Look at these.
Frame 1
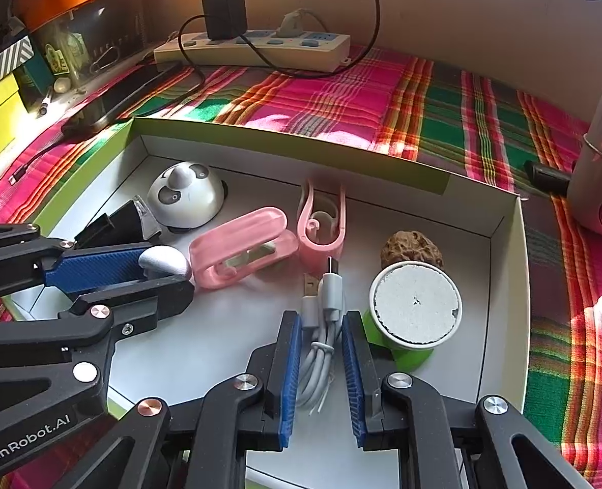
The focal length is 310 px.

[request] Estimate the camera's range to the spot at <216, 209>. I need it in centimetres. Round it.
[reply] roughly 17 centimeters
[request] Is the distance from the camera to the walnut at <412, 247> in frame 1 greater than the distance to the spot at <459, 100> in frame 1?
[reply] no
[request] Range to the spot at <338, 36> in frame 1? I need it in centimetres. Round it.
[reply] roughly 30 centimeters
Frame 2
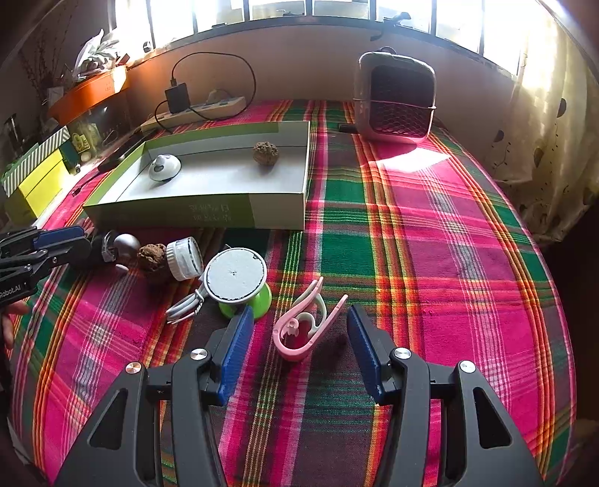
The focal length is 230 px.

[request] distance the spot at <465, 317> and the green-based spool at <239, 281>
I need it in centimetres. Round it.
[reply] roughly 15 centimeters
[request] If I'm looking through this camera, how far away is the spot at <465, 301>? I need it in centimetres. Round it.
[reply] roughly 13 centimeters
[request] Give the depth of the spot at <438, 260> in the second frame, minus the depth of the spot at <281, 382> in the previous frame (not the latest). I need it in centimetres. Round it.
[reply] 7 centimeters
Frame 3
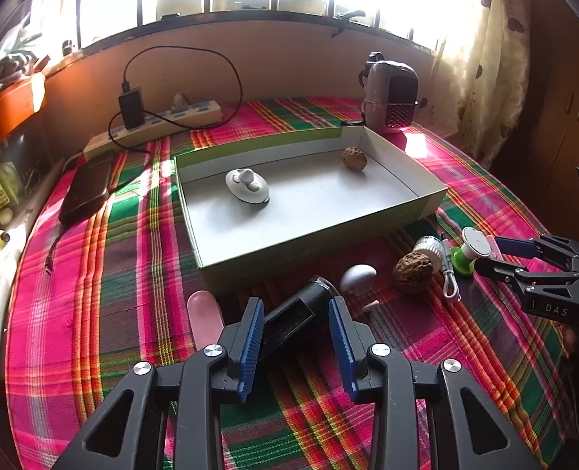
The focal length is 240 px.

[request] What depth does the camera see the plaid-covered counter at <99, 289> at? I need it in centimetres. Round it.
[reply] roughly 15 centimeters
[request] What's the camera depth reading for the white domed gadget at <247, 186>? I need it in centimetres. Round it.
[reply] roughly 21 centimeters
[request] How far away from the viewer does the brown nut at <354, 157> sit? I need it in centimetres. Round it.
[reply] roughly 26 centimeters
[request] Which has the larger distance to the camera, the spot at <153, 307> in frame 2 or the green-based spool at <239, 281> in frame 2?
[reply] the spot at <153, 307> in frame 2
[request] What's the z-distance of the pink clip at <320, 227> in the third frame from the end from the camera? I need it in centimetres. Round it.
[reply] roughly 14 centimeters
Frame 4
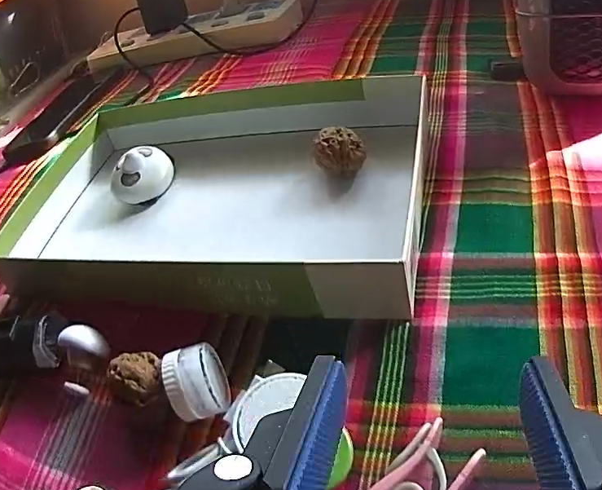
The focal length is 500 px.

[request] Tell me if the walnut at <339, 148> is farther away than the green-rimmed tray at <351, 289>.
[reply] yes
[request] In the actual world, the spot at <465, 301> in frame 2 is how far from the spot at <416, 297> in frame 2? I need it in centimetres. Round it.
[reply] roughly 4 centimeters
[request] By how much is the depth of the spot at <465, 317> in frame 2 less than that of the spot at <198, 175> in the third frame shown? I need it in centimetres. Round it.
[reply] 12 centimeters
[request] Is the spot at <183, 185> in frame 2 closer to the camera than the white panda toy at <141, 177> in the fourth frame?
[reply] yes
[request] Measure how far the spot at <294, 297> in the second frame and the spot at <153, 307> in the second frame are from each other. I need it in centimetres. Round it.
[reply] roughly 10 centimeters
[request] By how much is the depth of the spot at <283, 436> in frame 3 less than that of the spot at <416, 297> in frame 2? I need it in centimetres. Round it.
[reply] 4 centimeters
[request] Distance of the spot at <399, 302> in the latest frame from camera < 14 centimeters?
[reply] no
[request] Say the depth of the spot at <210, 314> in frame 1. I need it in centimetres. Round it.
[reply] roughly 14 centimeters
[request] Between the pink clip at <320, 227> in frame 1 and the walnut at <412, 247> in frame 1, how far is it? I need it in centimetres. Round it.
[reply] roughly 4 centimeters
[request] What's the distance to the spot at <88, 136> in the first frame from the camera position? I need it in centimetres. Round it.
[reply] roughly 24 centimeters
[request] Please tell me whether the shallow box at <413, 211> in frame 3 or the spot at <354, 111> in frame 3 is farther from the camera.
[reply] the spot at <354, 111> in frame 3
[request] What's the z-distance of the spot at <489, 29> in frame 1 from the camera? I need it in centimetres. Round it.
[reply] roughly 26 centimeters
